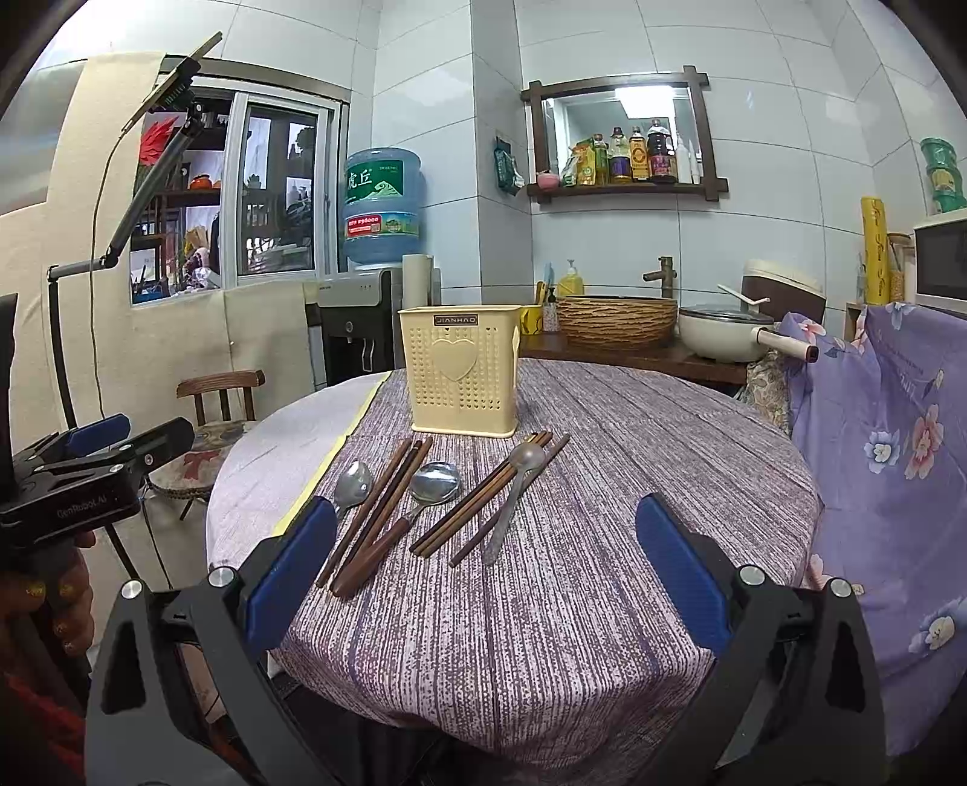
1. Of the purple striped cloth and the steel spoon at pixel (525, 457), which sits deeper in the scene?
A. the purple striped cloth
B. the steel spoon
B. the steel spoon
